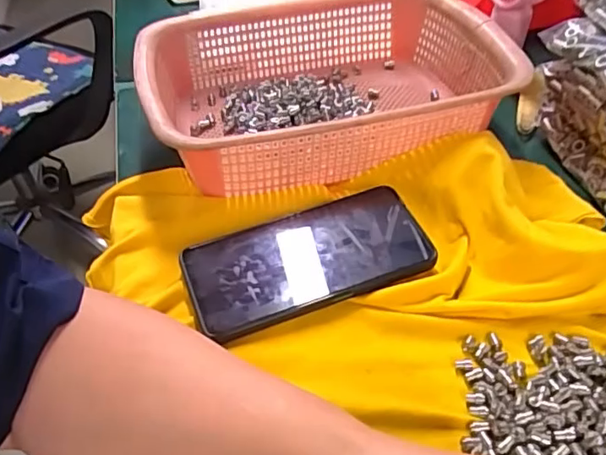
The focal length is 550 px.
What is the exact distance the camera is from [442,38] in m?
0.54

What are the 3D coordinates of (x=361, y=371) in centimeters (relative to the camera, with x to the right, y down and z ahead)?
(3.4, 8.7, 32.2)

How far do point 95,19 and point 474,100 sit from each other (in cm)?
93.2

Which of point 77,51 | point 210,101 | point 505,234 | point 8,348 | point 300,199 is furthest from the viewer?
point 77,51

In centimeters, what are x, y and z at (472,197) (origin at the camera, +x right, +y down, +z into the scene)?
(11.8, -2.0, 38.8)

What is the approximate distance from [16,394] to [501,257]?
0.30 metres

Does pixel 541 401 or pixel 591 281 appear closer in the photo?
pixel 541 401

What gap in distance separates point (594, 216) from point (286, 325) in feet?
0.78

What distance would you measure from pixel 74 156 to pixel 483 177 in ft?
3.45

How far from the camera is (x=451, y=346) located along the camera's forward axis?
0.33 m

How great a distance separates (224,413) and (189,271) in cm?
15.2

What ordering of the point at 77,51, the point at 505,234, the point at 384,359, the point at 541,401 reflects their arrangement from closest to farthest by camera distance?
the point at 541,401 < the point at 384,359 < the point at 505,234 < the point at 77,51

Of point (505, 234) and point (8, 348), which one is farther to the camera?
point (505, 234)

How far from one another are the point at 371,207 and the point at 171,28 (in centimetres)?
26.2

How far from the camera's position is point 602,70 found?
0.39 meters

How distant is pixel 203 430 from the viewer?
221 mm

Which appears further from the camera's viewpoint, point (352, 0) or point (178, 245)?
point (352, 0)

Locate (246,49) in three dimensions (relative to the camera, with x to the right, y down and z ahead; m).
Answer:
(-0.056, -0.171, 0.546)

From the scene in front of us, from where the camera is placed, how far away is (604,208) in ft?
1.36

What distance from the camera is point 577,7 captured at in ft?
1.44

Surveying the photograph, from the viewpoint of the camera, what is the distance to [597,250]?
1.151 feet

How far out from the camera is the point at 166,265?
1.253ft

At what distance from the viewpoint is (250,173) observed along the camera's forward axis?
40.3cm
